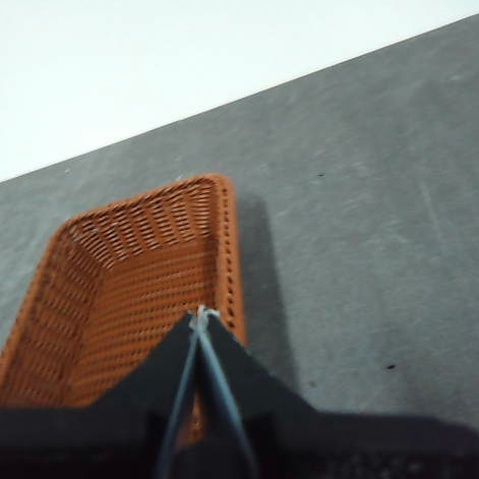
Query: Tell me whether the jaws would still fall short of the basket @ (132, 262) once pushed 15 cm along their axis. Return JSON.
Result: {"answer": true}
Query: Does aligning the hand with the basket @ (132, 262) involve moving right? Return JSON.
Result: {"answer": false}
